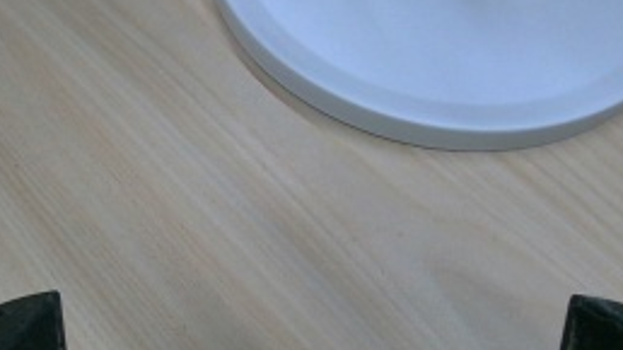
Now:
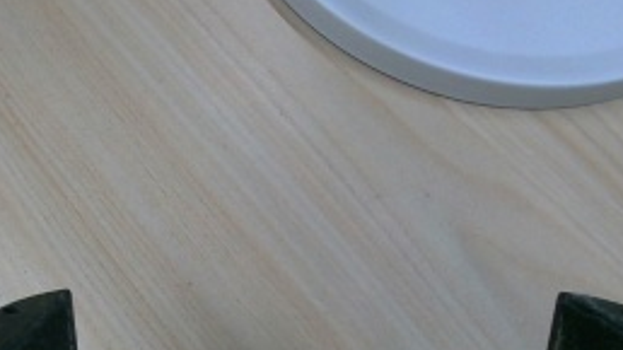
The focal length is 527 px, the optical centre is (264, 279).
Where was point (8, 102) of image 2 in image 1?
[17, 171]
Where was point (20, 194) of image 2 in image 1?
[29, 253]
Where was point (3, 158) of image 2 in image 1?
[13, 221]
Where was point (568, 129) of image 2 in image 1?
[528, 167]
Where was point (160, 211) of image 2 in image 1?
[156, 262]
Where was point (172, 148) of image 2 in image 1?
[165, 204]
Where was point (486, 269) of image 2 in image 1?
[460, 300]
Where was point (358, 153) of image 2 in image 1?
[335, 200]
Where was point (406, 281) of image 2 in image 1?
[386, 315]
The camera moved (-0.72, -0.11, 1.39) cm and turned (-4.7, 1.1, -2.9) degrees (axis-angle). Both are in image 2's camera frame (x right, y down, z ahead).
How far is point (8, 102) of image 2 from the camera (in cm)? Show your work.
Match in image 1: (17, 171)
Lens distortion: small
With the camera's turn undone = (17, 171) rotated by (4.7, -1.1, 2.9) degrees = (6, 111)
Disparity in y = 111 − 102 = 9 px, too small to triangulate
Depth by eye ≈ 17.4 cm
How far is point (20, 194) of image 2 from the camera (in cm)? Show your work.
Match in image 1: (29, 253)
Lens distortion: small
With the camera's turn undone = (29, 253) rotated by (4.7, -1.1, 2.9) degrees = (17, 197)
Disparity in x = 17 − 20 = -3 px, too small to triangulate
Depth by eye ≈ 16.7 cm
